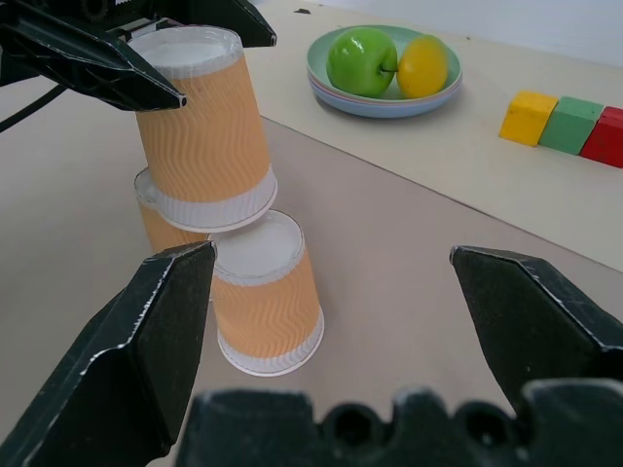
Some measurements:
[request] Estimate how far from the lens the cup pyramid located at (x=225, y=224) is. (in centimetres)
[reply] 20.0 cm.
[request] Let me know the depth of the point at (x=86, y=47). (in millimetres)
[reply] 135 mm.
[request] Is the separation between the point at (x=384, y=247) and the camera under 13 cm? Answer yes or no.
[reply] No.
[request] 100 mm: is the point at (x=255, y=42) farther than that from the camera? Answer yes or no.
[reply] Yes.
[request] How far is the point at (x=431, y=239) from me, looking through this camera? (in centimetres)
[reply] 32.4 cm.
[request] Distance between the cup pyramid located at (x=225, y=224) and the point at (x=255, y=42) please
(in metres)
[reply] 0.100 m.
